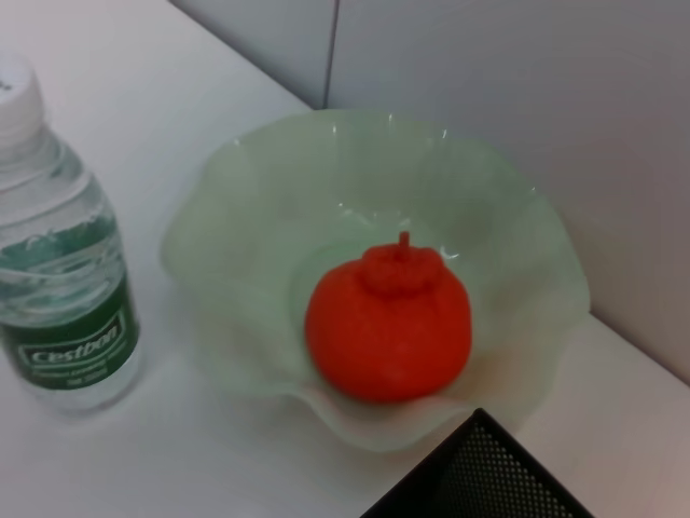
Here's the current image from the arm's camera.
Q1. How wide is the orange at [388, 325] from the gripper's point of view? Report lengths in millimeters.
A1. 88

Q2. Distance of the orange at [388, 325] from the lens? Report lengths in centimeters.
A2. 31.1

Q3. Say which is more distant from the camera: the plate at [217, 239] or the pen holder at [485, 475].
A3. plate

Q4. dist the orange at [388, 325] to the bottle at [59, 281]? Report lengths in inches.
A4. 5.7

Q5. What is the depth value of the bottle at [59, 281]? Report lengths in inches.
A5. 9.5

